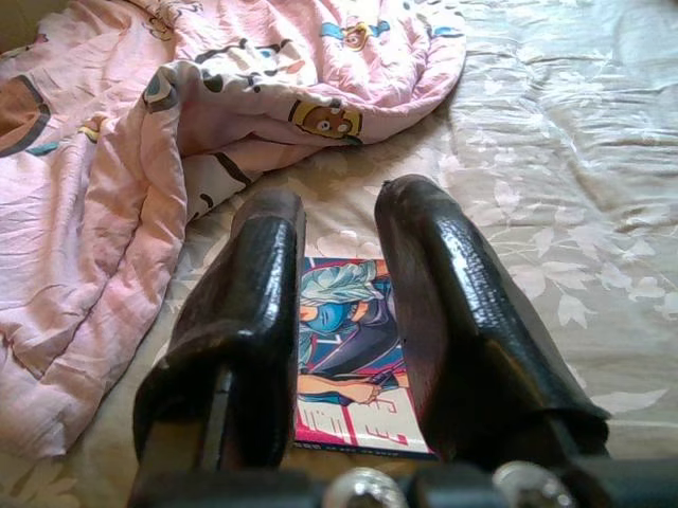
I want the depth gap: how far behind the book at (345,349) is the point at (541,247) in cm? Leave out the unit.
7.4
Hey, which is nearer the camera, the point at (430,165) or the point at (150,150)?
point at (150,150)
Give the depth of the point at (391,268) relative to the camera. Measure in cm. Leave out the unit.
10.2
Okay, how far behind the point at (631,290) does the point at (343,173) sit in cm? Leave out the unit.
10.3
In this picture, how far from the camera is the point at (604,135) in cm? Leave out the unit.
48.8
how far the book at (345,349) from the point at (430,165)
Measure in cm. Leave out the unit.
24.1
